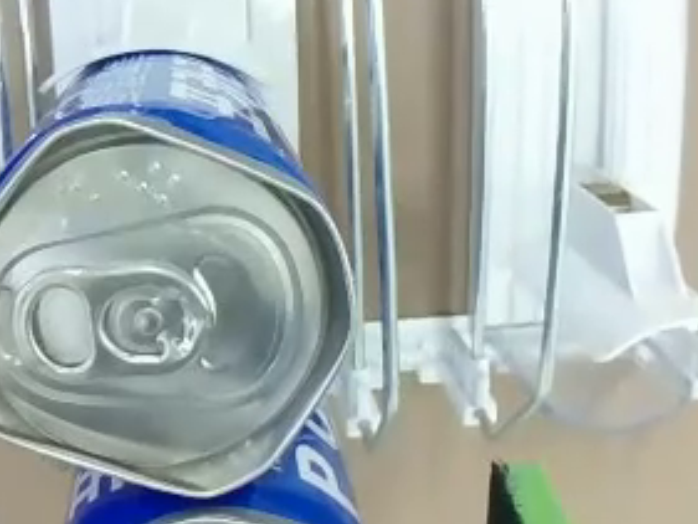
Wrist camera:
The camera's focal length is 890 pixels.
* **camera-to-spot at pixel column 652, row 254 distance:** 22.7 centimetres
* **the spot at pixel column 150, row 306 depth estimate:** 10.9 centimetres
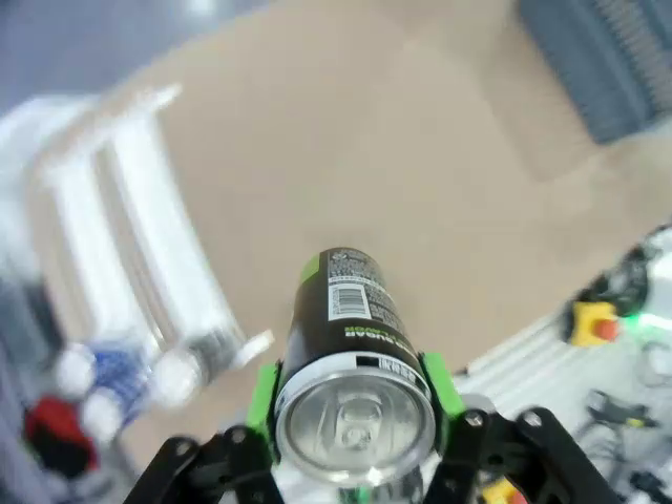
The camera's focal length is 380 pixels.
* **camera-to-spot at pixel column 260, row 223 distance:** 46.5 centimetres
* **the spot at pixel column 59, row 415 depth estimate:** 115.1 centimetres
